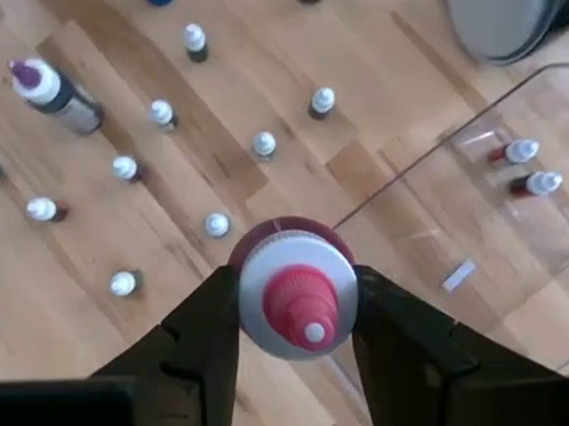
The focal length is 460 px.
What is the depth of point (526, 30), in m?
0.330
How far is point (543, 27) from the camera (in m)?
0.323
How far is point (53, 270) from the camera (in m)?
0.395
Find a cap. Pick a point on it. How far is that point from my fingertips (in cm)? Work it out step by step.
Where the fingertips would meet: at (301, 285), depth ≈ 10.9 cm
Cap: at (298, 294), depth ≈ 9.0 cm
Forward = object depth - fingertip depth = 9.0 - 10.9 = -1.9 cm
Right of the fingertips ≈ -0.2 cm
Down from the fingertips ≈ -0.2 cm
Straight-line distance = sqrt(forward^2 + right^2 + down^2) = sqrt((-1.9)^2 + (-0.2)^2 + (-0.2)^2) = 1.9 cm
